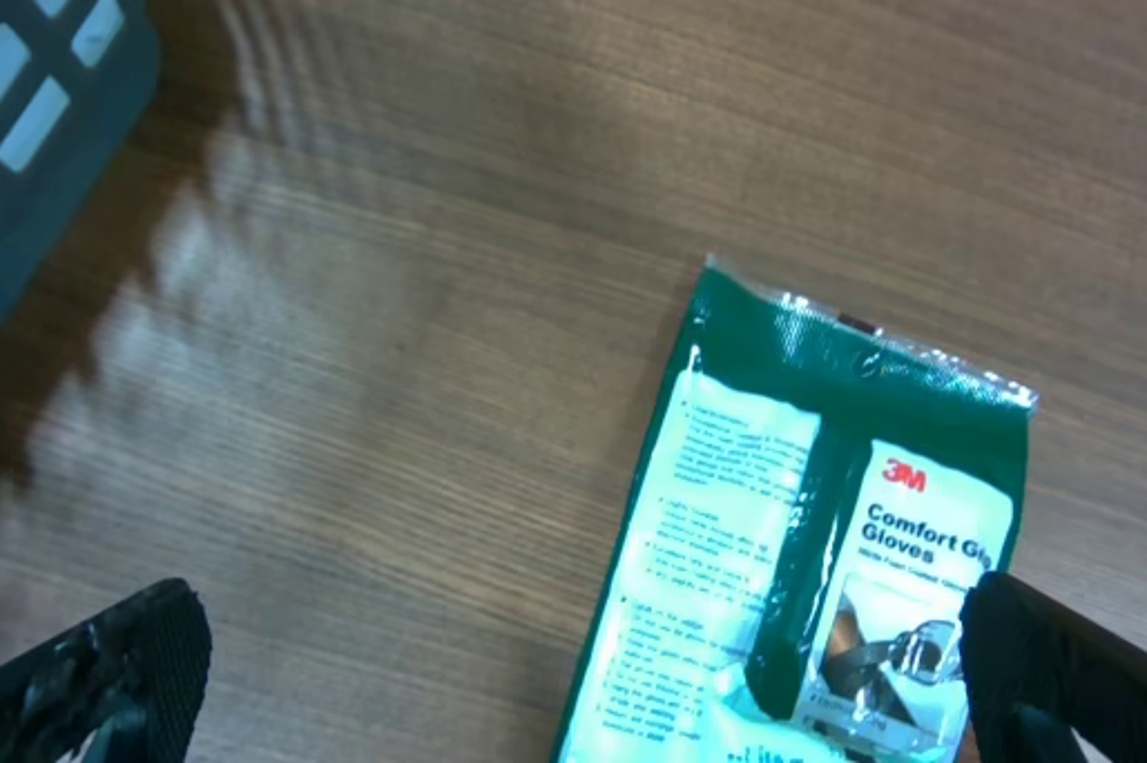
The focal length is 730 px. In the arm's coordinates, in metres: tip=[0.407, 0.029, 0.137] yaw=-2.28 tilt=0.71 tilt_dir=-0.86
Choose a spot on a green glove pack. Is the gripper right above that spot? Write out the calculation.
Green glove pack: pixel (824, 509)
Going straight down, the gripper lands at: (526, 573)
Offset right in the picture ~ 0.097 m
Offset up in the picture ~ 0.021 m
Picture right, in the arm's axes = (cos(yaw), sin(yaw)) = (cos(-2.28), sin(-2.28)) = (-0.651, -0.759)
Picture up, in the arm's axes = (-sin(yaw), cos(yaw)) = (0.759, -0.651)
Move = offset right * picture right + offset up * picture up = 0.097 * (-0.651, -0.759) + 0.021 * (0.759, -0.651) = (-0.047, -0.087) m
Target = tip + move = (0.407, 0.029) + (-0.047, -0.087) = (0.360, -0.058) m
Length of the move = sqrt((-0.047)**2 + (-0.087)**2) = 0.099 m
Lined up (within 0.02 m)? 0.099 >= 0.02, so no
